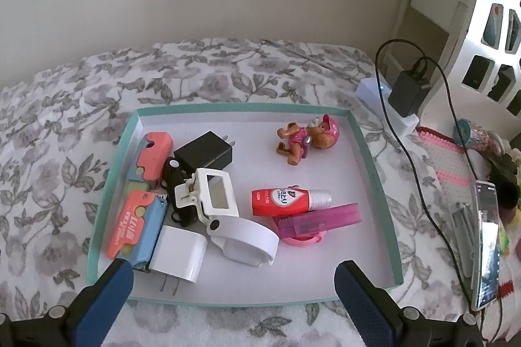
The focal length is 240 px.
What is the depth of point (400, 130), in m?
0.299
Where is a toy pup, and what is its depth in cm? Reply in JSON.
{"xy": [306, 141], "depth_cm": 25.8}
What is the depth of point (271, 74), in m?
0.379
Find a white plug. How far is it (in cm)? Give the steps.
Location: (180, 253)
Edges: (153, 253), (200, 268)
Size in the image = sqrt((200 - 153)^2 + (268 - 253)^2) = 49 px
True size: about 4.2 cm
Distance from the camera = focal length * true size / size in the image = 240 * 4.2 / 49 = 20.6 cm
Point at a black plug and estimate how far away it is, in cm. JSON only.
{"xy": [204, 151], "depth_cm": 25.3}
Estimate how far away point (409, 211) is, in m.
0.241
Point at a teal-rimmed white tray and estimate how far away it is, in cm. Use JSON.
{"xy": [377, 189], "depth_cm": 23.2}
